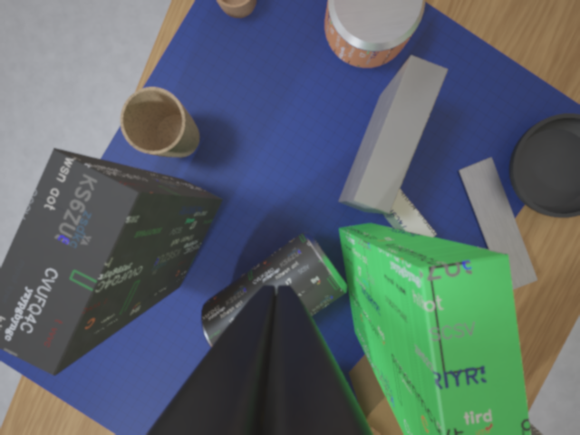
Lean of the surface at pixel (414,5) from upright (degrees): 90
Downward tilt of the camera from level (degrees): 87
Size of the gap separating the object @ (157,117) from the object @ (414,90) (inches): 6.0
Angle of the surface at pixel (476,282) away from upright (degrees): 90
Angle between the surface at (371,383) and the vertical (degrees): 0
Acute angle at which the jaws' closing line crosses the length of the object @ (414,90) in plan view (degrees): 68
